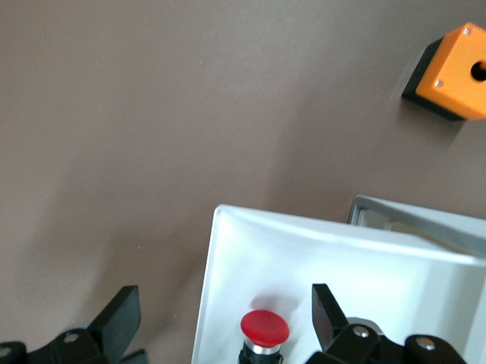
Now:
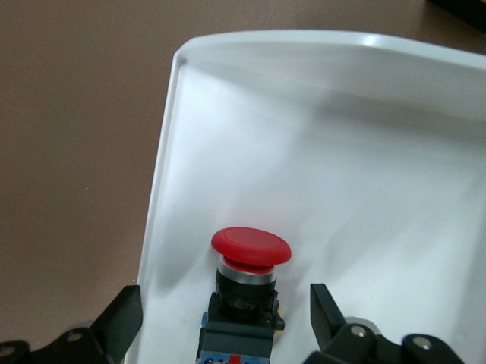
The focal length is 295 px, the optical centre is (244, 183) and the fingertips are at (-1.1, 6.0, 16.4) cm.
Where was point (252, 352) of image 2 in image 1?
out of view
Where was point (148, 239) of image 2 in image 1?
[200, 318]
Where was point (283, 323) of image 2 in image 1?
out of view
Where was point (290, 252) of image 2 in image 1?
[288, 331]
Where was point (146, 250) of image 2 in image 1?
[201, 329]
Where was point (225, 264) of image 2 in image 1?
[249, 340]
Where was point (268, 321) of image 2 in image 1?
out of view
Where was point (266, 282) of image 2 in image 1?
[274, 352]
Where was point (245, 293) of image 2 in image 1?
[261, 358]
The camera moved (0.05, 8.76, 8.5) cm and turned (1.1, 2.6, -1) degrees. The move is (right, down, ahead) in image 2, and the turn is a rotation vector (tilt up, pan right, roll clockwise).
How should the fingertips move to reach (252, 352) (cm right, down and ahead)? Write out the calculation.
Match in image 1: out of view, so can't triangulate
Depth ≈ 14.4 cm
Right of the camera ≈ 0.4 cm
Down from the camera ≈ 8.4 cm
Offset = (right, down, depth) - fingertips = (0.4, 8.4, 14.4) - (-1.1, 6.0, 16.4) = (1.5, 2.4, -2.0) cm
Between the fingers? no
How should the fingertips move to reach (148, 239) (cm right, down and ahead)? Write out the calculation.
Match in image 1: (200, 318)
Lens distortion: small
Without the rotation = (200, 318) rotated by (-1.1, -2.6, 1) degrees = (183, 325)
Disparity in y = 325 - 239 = 86 px
Pixels from centre = 325 - 183 = 142 px
Depth = (focal length * move down - pixels from centre * move ahead) / disparity = (295 * 8.76 - 142 * 8.5) / 86 = (2584.2 - 1207) / 86 = 1377.2 / 86 = 16.0 cm
Right of the camera = (x - centre x) * depth / focal length = (148 - 244) * 16.0 / 295 = -5.2 cm
Down from the camera = (y - centre y) * depth / focal length = (239 - 183) * 16.0 / 295 = 3.0 cm
Offset = (right, down, depth) - fingertips = (-5.2, 3.0, 16.0) - (-1.1, 6.0, 16.4) = (-4.1, -3.0, -0.4) cm
Between the fingers? no
